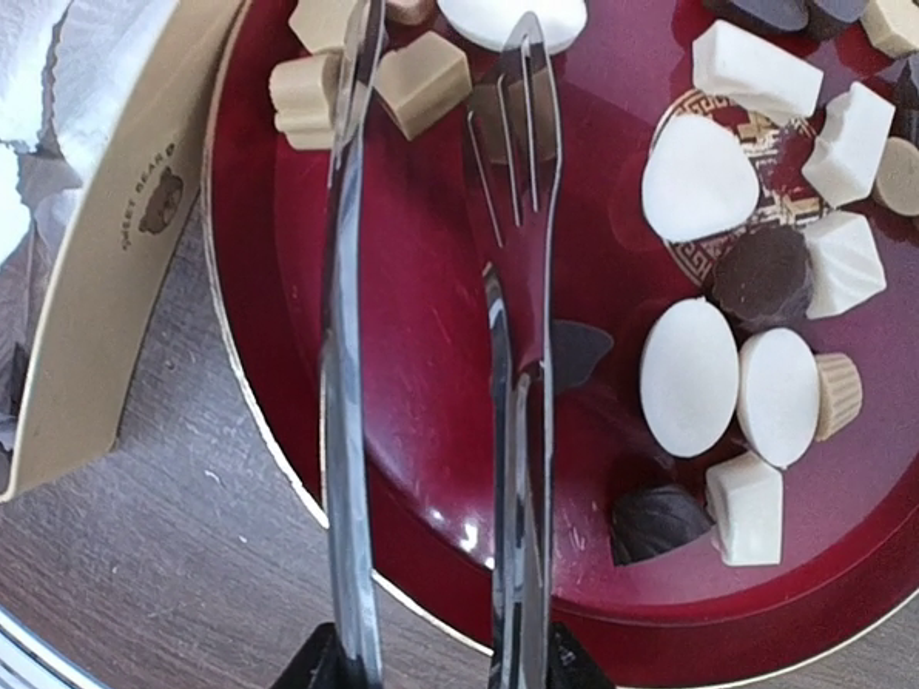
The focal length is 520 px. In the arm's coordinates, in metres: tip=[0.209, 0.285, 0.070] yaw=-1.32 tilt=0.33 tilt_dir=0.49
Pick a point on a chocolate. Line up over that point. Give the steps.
Chocolate: at (688, 375)
Where the gripper would land: (456, 535)
Gap right in the image: about 0.061 m
Gap up in the image: about 0.047 m
Image right, in the arm's axes = (cos(yaw), sin(yaw)) = (cos(-1.32), sin(-1.32)) = (0.248, -0.969)
Image up, in the arm's axes = (-sin(yaw), cos(yaw)) = (0.969, 0.248)
Move = gap right * image right + gap up * image up = 0.061 * (0.248, -0.969) + 0.047 * (0.969, 0.248) = (0.061, -0.047) m
Goal = tip + move = (0.209, 0.285) + (0.061, -0.047) = (0.270, 0.238) m
Length of the move = sqrt(0.061^2 + (-0.047)^2) = 0.077 m
Lined up already (within 0.02 m)? 0.077 >= 0.02, so no
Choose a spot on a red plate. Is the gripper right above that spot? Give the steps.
Red plate: at (410, 355)
Where the gripper would land: (456, 535)
Gap right in the image: about -0.011 m
Gap up in the image: about 0.052 m
Image right, in the arm's axes = (cos(yaw), sin(yaw)) = (cos(-1.32), sin(-1.32)) = (0.248, -0.969)
Image up, in the arm's axes = (-sin(yaw), cos(yaw)) = (0.969, 0.248)
Move = gap right * image right + gap up * image up = -0.011 * (0.248, -0.969) + 0.052 * (0.969, 0.248) = (0.048, 0.024) m
Goal = tip + move = (0.209, 0.285) + (0.048, 0.024) = (0.257, 0.309) m
Length of the move = sqrt(0.048^2 + 0.024^2) = 0.054 m
Lined up (within 0.02 m)? 0.054 >= 0.02, so no
